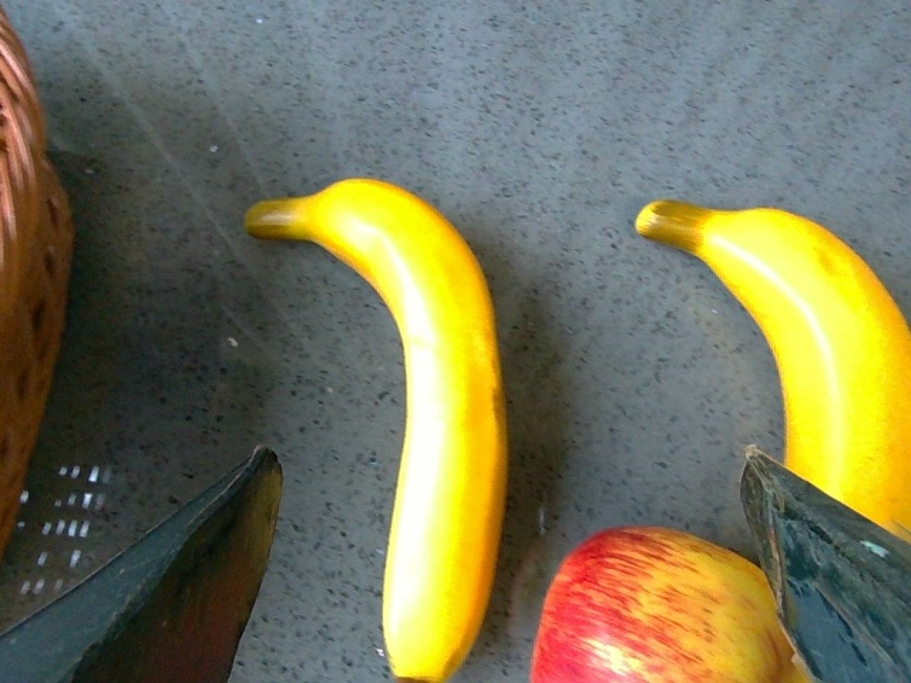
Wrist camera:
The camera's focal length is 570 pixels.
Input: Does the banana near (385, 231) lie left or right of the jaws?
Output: left
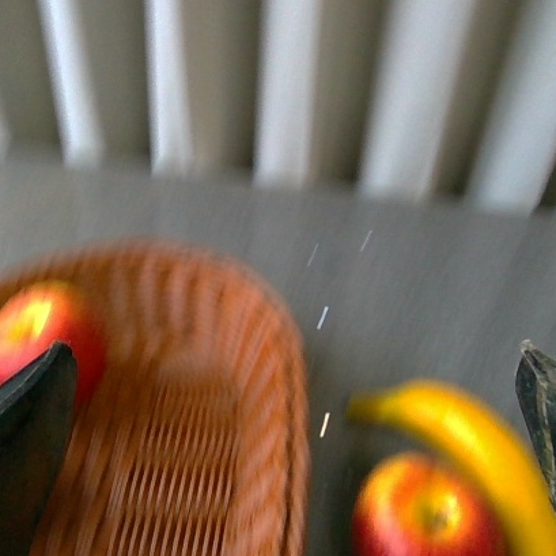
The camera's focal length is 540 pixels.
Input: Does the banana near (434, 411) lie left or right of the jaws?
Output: right
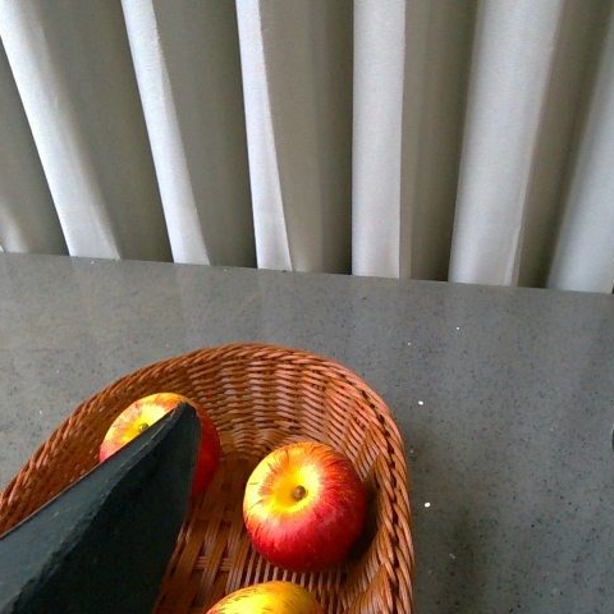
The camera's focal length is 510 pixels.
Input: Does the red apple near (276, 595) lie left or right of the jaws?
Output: left
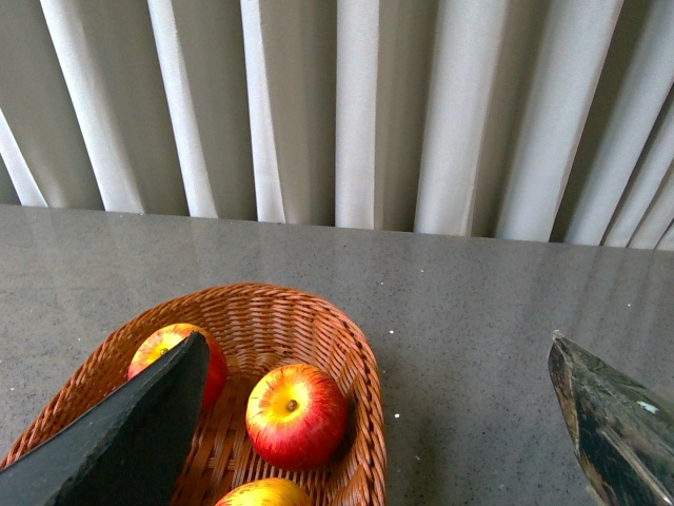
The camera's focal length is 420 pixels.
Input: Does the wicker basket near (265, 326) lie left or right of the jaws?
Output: left
